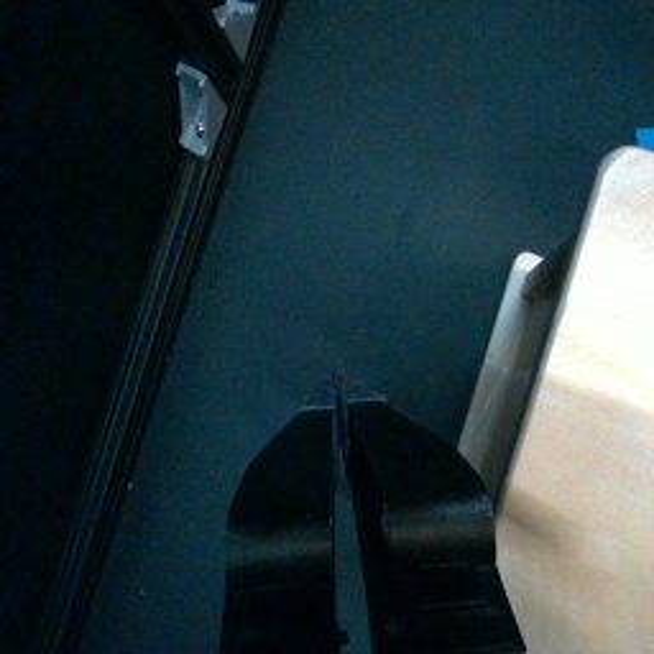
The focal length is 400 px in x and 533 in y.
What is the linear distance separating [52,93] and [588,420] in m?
0.240

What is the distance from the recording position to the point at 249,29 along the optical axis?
0.889 ft

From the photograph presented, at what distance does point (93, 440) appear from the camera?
0.869ft

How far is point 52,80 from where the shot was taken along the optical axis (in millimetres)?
184

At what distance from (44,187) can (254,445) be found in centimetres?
16.4

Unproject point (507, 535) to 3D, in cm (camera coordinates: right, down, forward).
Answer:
(5.3, 4.6, 11.6)

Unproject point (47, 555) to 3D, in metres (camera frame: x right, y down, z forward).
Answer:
(-0.181, 0.111, 0.256)

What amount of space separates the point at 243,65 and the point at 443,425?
0.226 metres

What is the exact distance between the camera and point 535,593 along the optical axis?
114 mm

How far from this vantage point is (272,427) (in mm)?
272

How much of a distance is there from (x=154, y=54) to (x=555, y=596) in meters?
0.267

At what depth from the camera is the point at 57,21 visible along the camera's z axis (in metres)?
0.179

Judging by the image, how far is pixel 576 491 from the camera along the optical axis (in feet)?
0.374

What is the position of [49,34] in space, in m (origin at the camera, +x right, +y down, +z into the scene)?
(-0.125, -0.099, 0.178)

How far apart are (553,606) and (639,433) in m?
0.045

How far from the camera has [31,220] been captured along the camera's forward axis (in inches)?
7.58

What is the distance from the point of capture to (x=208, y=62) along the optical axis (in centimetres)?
24.7
